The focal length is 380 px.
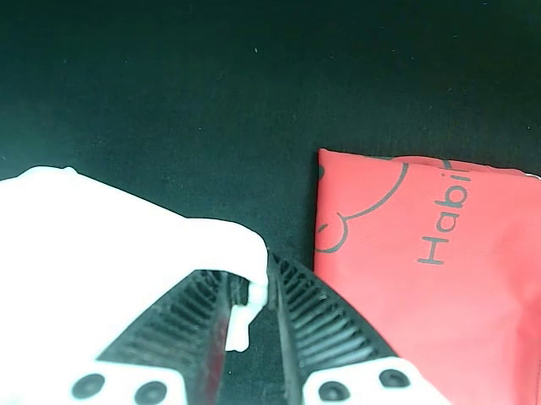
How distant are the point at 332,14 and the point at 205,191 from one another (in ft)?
0.457

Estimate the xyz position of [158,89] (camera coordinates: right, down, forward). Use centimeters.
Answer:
(-6.4, -6.4, 22.8)

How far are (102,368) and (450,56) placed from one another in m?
0.271

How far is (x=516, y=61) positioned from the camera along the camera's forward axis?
26.6cm

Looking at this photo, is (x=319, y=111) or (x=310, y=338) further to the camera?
(x=319, y=111)

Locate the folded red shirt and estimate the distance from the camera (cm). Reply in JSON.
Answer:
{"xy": [423, 253], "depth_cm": 22.2}

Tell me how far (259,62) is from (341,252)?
4.94 inches

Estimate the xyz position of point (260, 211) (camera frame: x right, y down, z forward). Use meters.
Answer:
(-0.003, 0.009, 0.232)

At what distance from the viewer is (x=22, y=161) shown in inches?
8.39

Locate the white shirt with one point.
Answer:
(110, 237)

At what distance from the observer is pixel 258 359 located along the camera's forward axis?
22.6 cm

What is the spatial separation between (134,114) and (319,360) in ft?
0.610

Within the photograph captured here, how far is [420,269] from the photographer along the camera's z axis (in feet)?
0.727

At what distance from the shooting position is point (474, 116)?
258 mm

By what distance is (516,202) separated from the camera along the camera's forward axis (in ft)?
0.750

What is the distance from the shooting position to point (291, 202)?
23.5 cm

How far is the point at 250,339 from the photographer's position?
226 mm

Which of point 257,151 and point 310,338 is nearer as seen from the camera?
point 310,338
